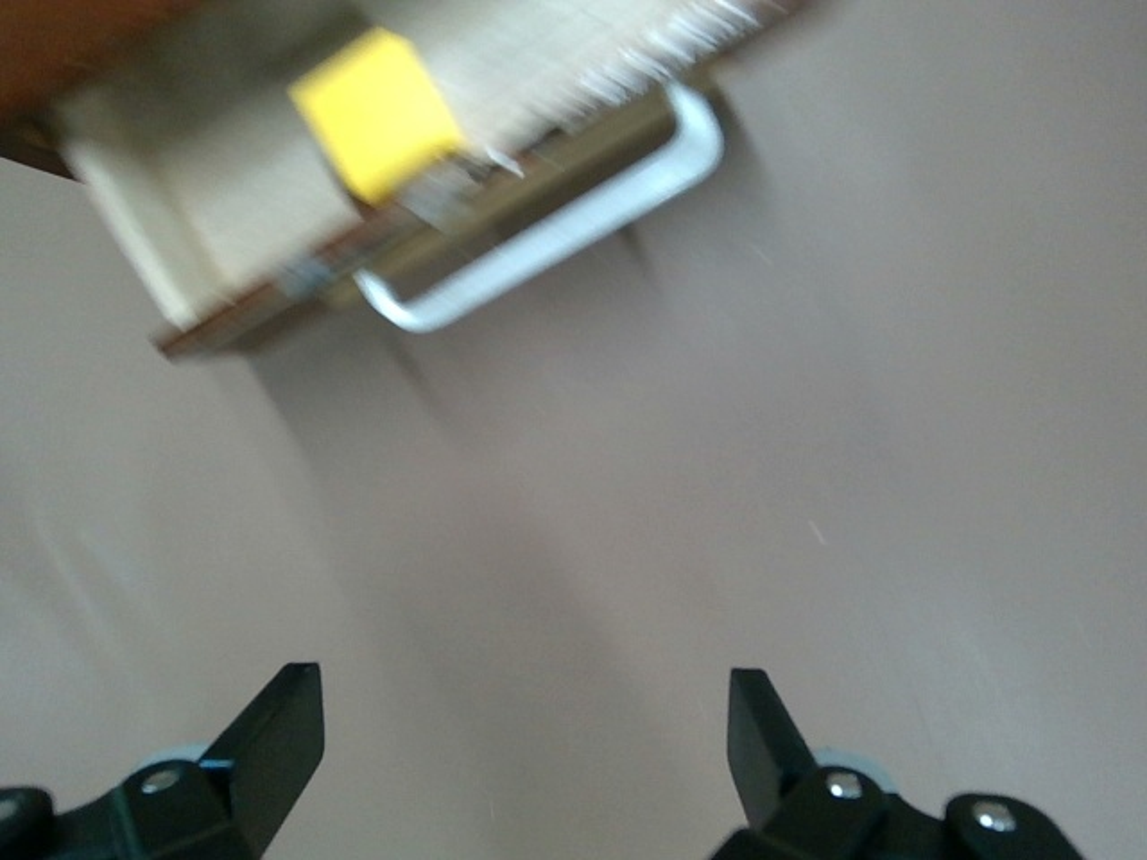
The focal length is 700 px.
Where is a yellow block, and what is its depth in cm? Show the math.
Pixel: (371, 106)
Opposite edges: (323, 147), (431, 80)
Apparent size = √((431 − 323)² + (147 − 80)²) = 127 px
Physical size ≈ 5.3 cm
Distance from the camera = focal length × physical size / apparent size = 700 × 5.3 / 127 = 29.2 cm
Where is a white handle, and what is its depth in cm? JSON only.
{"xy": [687, 160], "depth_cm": 30.8}
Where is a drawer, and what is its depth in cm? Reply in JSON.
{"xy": [217, 192], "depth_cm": 34.2}
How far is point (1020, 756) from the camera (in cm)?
47.3
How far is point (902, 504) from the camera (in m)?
0.457
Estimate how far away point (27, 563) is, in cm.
49.7
